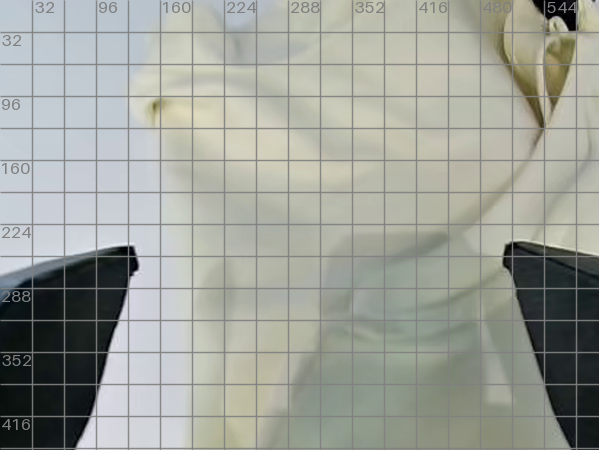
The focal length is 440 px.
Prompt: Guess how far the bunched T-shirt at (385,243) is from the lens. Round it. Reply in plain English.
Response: That's 16 cm.

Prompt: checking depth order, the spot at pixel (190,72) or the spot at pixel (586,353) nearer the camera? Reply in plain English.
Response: That would be the spot at pixel (586,353).

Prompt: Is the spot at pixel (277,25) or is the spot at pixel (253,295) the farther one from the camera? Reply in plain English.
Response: The spot at pixel (277,25) is farther.

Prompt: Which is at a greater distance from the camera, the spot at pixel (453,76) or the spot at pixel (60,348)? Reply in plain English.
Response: The spot at pixel (453,76) lies farther out.

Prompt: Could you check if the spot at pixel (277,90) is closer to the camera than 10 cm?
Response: No.

